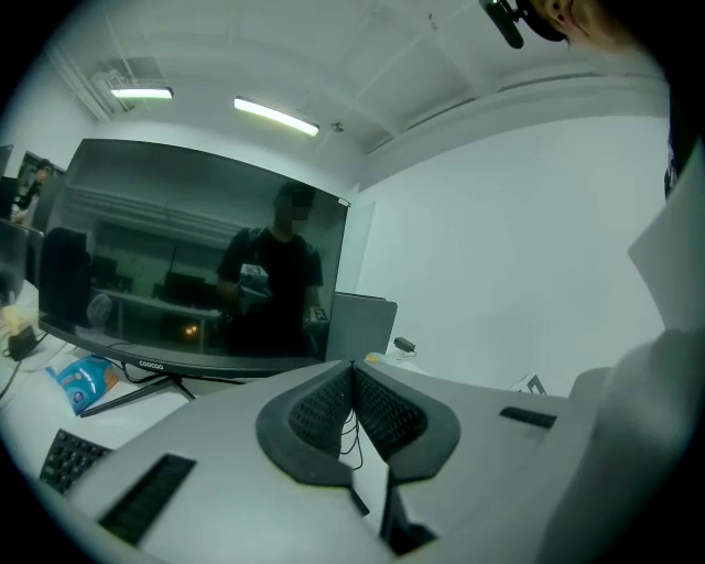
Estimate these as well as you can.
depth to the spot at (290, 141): 251 cm
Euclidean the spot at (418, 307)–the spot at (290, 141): 359 cm
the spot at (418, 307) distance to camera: 164 cm
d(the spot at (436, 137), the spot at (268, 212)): 304 cm
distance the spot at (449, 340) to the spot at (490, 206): 125 cm
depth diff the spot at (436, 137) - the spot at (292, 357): 162 cm
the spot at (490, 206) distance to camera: 114 cm
